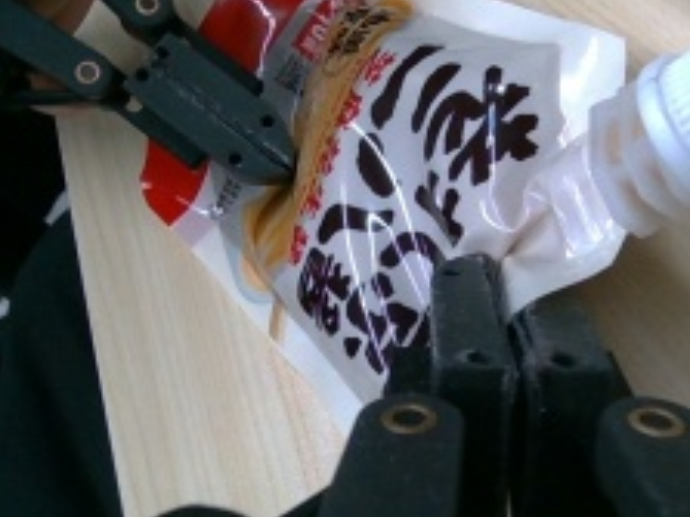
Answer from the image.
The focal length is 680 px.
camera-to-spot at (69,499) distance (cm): 26.6
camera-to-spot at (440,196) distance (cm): 9.4
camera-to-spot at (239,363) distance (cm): 16.6
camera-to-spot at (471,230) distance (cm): 9.1
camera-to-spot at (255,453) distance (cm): 15.1
